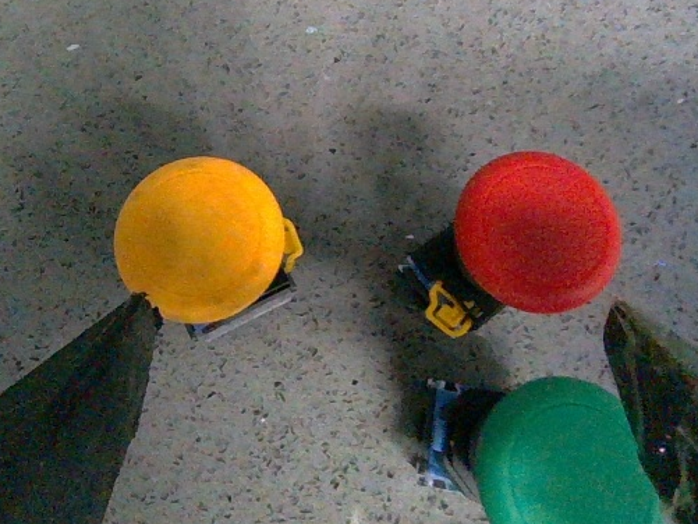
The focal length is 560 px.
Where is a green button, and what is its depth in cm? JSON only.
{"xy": [562, 453], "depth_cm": 10.2}
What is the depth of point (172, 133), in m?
0.211
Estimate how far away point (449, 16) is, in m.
0.230
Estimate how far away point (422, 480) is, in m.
0.174
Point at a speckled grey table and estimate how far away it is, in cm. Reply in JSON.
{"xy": [339, 25], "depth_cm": 22.6}
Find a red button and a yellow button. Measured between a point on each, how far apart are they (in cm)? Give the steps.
Red button: at (537, 232), depth ≈ 12.3 cm
Yellow button: at (199, 237), depth ≈ 11.8 cm
Difference across the image ≈ 7.3 cm
Depth difference = 12.3 − 11.8 = 0.5 cm
Distance = √(difference across the image² + depth difference²) = √(7.3² + 0.5²) = 7.3 cm
